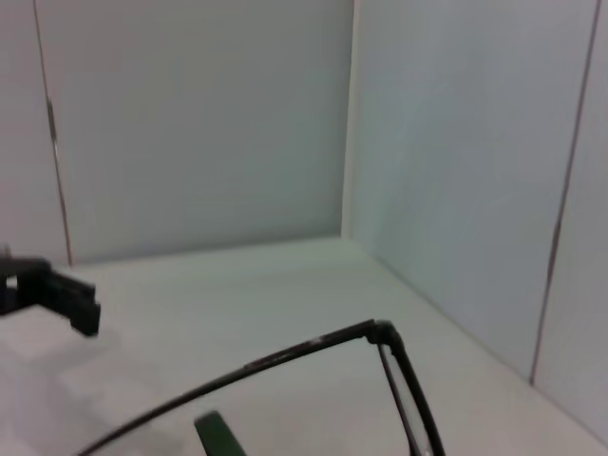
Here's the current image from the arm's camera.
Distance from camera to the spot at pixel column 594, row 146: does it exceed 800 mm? No
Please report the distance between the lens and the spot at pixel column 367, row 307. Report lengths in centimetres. That's 68.2 cm.
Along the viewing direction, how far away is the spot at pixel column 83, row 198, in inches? Looks like 27.5 in.
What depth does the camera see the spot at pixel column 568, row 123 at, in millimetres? It's about 464 mm away.
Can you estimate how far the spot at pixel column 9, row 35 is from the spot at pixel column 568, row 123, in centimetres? It's about 54.6 cm.
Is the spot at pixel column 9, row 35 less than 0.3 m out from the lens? No
